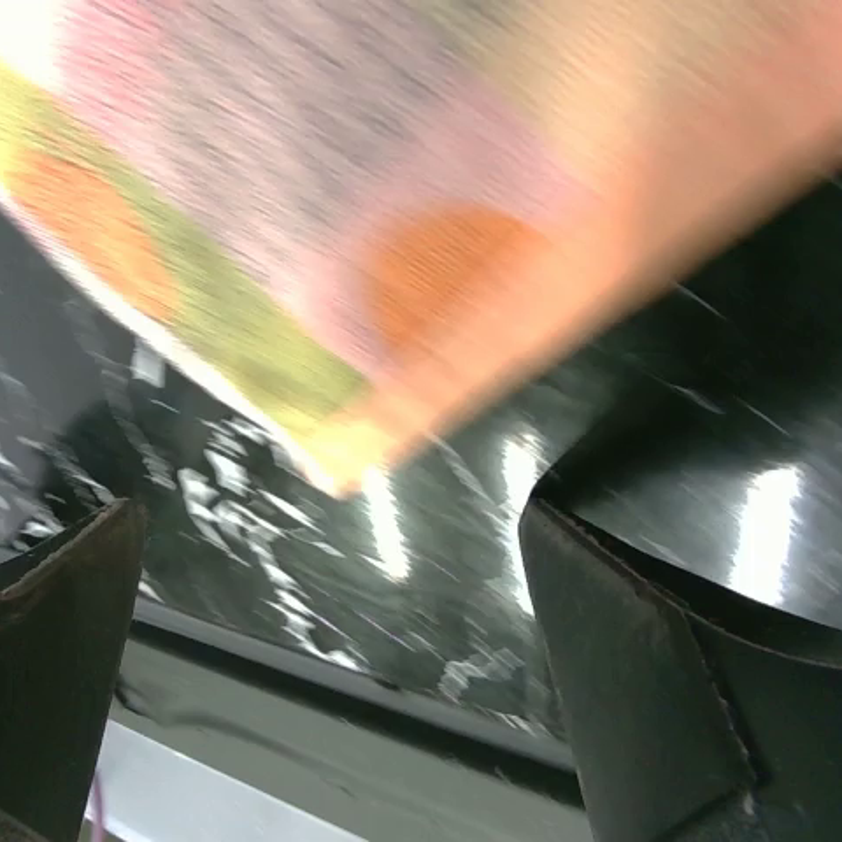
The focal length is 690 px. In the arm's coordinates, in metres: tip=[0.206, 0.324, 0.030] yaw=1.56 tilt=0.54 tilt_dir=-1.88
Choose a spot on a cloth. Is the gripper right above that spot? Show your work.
Cloth: at (362, 209)
Where the gripper would land: (378, 457)
Gap right in the image: about -0.004 m
Gap up in the image: about 0.062 m
Image right, in the arm's axes = (cos(yaw), sin(yaw)) = (cos(1.56), sin(1.56)) = (0.011, 1.000)
Image up, in the arm's axes = (-sin(yaw), cos(yaw)) = (-1.000, 0.011)
Move = gap right * image right + gap up * image up = -0.004 * (0.011, 1.000) + 0.062 * (-1.000, 0.011) = (-0.062, -0.003) m
Target = tip + move = (0.206, 0.324) + (-0.062, -0.003) = (0.144, 0.321) m
Length of the move = sqrt((-0.062)^2 + (-0.003)^2) = 0.062 m
Lined up (within 0.02 m)? 0.062 >= 0.02, so no
